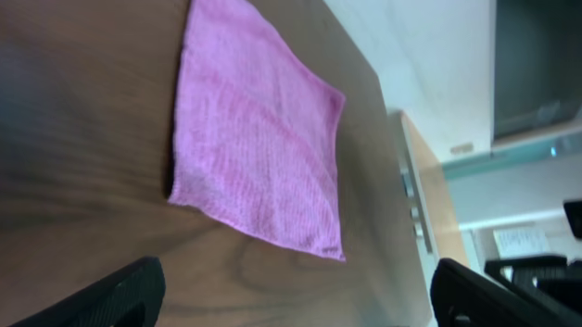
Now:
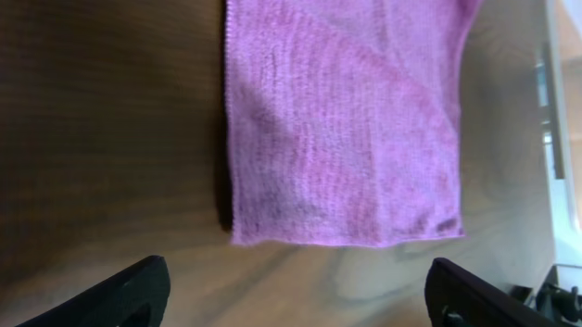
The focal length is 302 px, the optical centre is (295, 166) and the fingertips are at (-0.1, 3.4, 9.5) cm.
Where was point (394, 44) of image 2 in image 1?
[287, 113]
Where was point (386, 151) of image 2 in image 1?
[281, 181]
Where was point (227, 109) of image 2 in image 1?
[175, 118]
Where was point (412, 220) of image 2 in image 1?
[302, 237]
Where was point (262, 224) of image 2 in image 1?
[193, 189]
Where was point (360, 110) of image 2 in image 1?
[262, 148]
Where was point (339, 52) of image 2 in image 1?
[249, 108]
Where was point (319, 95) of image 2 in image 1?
[234, 131]
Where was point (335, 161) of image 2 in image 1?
[243, 173]
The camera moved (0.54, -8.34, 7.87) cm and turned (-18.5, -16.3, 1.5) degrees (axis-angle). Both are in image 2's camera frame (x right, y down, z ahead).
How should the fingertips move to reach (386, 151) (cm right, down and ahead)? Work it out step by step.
Same point in image 1: (281, 181)
Lens distortion: small
Without the rotation = (281, 181) rotated by (18.5, 16.3, -1.5) degrees = (369, 79)
Disparity in y = 79 - 151 = -72 px
Pixels from centre = 79 - 166 = -87 px
Depth = (focal length * move down - pixels from centre * move ahead) / disparity = (302 * (-8.34) - (-87) * 7.87) / (-72) = (-2518.68 - (-684.69)) / (-72) = -1833.99 / (-72) = 25.5 cm
Right of the camera = (x - centre x) * depth / focal length = (386 - 295) * 25.5 / 302 = 7.7 cm
Down from the camera = (y - centre y) * depth / focal length = (151 - 166) * 25.5 / 302 = -1.3 cm
From the fingertips = (right, down, depth) - fingertips = (7.7, -1.3, 25.5) - (-0.1, 3.4, 9.5) = (7.8, -4.7, 16.0) cm
Between the fingers? no
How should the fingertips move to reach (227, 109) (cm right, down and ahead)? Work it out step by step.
Same point in image 1: (175, 118)
Lens distortion: small
Without the rotation = (175, 118) rotated by (18.5, 16.3, -1.5) degrees = (257, 18)
Disparity in y = 18 - 109 = -91 px
Pixels from centre = 18 - 166 = -148 px
Depth = (focal length * move down - pixels from centre * move ahead) / disparity = (302 * (-8.34) - (-148) * 7.87) / (-91) = (-2518.68 - (-1164.76)) / (-91) = -1353.92 / (-91) = 14.9 cm
Right of the camera = (x - centre x) * depth / focal length = (227 - 295) * 14.9 / 302 = -3.4 cm
Down from the camera = (y - centre y) * depth / focal length = (109 - 166) * 14.9 / 302 = -2.8 cm
From the fingertips = (right, down, depth) - fingertips = (-3.4, -2.8, 14.9) - (-0.1, 3.4, 9.5) = (-3.3, -6.2, 5.4) cm
Between the fingers? no
